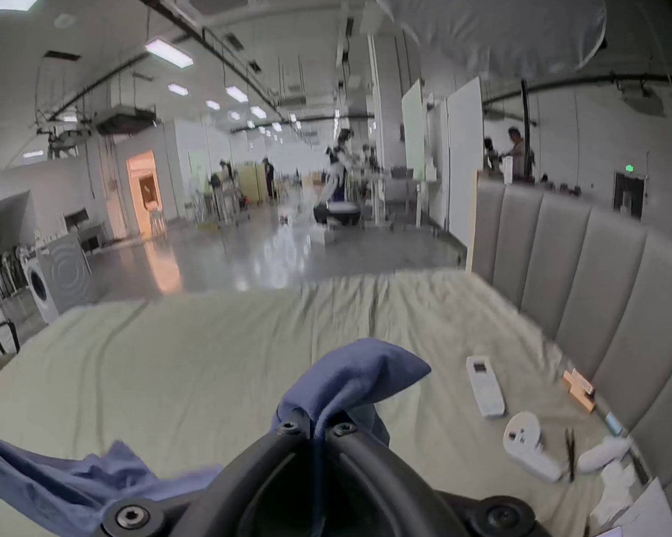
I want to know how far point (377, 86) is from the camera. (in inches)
Maybe 190.0 inches.
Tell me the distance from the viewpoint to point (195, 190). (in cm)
Its depth is about 613.2 centimeters.
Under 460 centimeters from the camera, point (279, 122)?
Nope.
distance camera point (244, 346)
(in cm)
Looks like 59.6 centimeters.
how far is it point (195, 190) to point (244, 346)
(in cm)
About 694.3 centimeters.
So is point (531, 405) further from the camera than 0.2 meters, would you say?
Yep.
